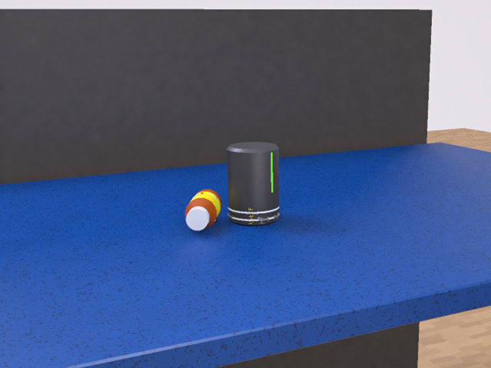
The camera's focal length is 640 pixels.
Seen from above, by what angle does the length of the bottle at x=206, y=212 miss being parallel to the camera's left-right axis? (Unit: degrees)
84
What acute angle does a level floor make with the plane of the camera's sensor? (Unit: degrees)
78
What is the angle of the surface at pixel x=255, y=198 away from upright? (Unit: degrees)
0
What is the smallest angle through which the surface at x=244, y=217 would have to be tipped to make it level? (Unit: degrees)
90
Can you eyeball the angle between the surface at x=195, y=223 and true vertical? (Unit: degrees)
0
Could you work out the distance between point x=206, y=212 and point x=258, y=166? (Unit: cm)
9
